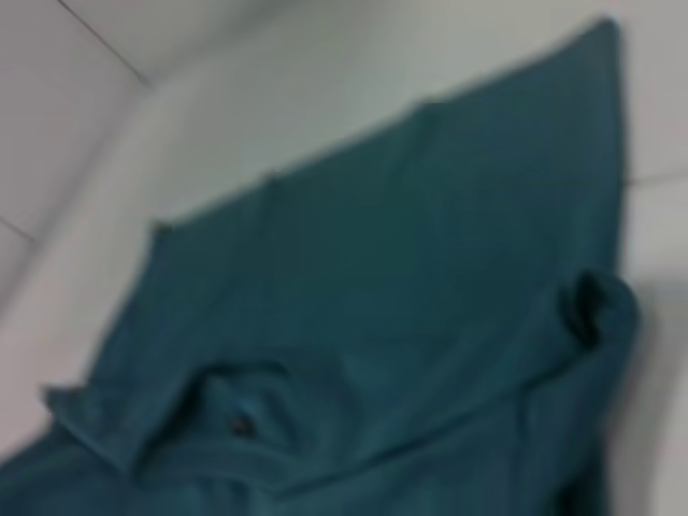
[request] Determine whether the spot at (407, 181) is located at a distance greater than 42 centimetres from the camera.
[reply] yes
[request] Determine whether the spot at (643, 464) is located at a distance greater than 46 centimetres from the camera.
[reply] no
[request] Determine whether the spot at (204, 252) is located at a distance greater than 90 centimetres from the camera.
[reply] no
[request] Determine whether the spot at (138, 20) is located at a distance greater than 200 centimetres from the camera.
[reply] no
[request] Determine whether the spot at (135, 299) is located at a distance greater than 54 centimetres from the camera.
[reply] yes
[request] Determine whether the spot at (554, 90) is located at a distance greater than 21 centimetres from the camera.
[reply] yes
